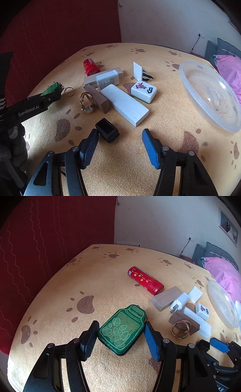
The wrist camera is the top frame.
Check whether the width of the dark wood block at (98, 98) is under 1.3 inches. Yes.
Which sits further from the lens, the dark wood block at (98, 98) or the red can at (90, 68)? The red can.
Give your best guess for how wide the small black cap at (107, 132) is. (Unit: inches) 0.8 inches.
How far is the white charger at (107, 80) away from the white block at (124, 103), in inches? 2.5 inches.
